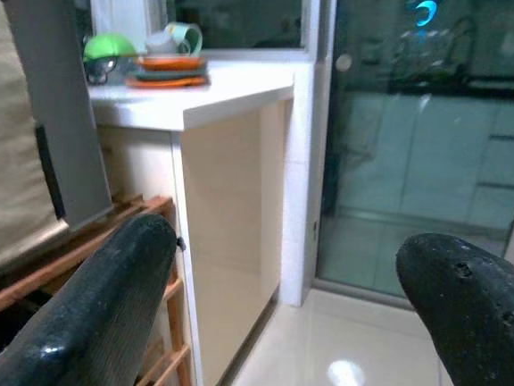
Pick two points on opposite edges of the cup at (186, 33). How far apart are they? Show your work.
Real size ~ 8.8 cm
Endpoints: (173, 22), (201, 46)
Size in pixels = sqrt((201 - 173)**2 + (46 - 22)**2) = 37 px
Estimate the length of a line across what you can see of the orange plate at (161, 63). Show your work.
Real size ~ 16.3 cm
Endpoints: (136, 63), (203, 63)
Size in pixels = 203 - 136 = 67 px
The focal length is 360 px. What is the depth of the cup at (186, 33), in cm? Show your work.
Distance from the camera = focal length * real size / size in pixels = 360 * 8.8 / 37 = 85.6 cm
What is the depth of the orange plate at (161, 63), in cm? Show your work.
Distance from the camera = focal length * real size / size in pixels = 360 * 16.3 / 67 = 87.6 cm
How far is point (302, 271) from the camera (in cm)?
114.9
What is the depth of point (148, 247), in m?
0.081
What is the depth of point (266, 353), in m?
1.080
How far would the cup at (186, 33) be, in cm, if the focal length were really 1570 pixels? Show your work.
Distance from the camera = focal length * real size / size in pixels = 1570 * 8.8 / 37 = 373.4 cm
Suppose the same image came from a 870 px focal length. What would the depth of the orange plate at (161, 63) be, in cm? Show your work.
Distance from the camera = focal length * real size / size in pixels = 870 * 16.3 / 67 = 211.7 cm
